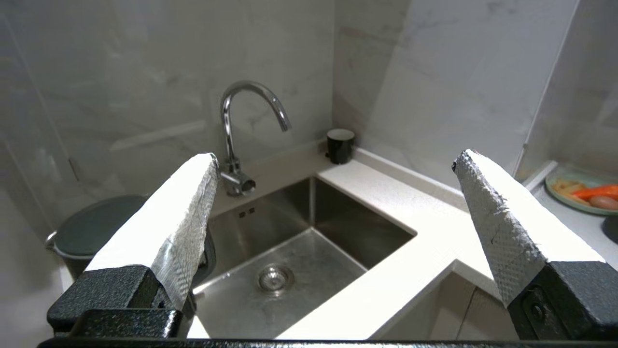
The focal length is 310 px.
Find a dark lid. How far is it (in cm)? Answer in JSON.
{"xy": [91, 226], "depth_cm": 41.7}
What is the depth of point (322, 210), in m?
1.040
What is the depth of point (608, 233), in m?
0.733
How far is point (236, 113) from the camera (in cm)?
87.4
